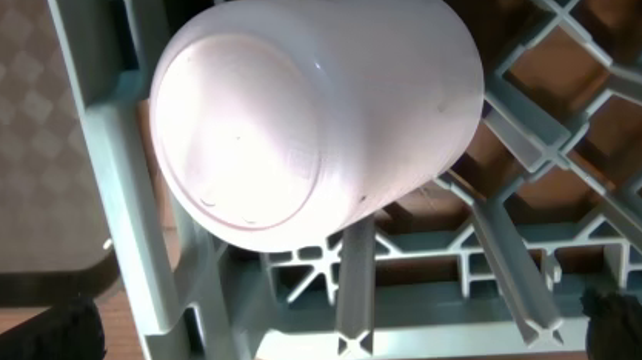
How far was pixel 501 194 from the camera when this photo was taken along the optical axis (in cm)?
20.7

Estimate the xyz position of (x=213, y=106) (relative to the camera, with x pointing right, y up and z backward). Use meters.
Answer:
(-0.023, 0.016, -0.106)

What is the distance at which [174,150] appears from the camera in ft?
0.373

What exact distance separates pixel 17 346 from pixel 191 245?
93 millimetres

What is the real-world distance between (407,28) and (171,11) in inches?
2.99

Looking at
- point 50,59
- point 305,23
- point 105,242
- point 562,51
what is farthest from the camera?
point 105,242

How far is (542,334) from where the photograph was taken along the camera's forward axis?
136 mm

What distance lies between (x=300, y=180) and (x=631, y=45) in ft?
0.546

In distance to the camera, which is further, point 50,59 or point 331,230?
point 50,59

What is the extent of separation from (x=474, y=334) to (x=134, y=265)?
148 millimetres

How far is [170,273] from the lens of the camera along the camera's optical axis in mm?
142

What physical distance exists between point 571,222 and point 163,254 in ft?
0.570

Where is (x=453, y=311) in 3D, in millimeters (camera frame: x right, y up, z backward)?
(59, -58, -222)

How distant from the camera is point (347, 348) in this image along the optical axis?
14.5 cm

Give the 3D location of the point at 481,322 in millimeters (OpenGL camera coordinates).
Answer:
(69, -61, -215)

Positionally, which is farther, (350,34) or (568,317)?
(568,317)

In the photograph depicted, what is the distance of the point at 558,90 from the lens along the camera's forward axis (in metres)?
0.201

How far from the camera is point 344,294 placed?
0.159 meters

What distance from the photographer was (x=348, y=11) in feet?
0.369

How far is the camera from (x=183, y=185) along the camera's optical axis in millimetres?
115

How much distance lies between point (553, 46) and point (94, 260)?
9.17 inches

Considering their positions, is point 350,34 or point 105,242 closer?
point 350,34

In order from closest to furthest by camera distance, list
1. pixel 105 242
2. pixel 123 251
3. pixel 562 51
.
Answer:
1. pixel 123 251
2. pixel 562 51
3. pixel 105 242
